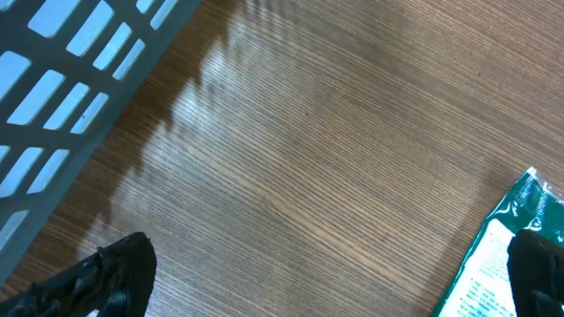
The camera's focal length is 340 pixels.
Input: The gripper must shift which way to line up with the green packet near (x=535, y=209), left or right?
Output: Right.
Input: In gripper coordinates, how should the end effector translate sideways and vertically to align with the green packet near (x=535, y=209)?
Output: 15.0 cm right; 8.9 cm down.
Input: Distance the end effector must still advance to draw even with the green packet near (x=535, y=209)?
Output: About 12.8 cm.
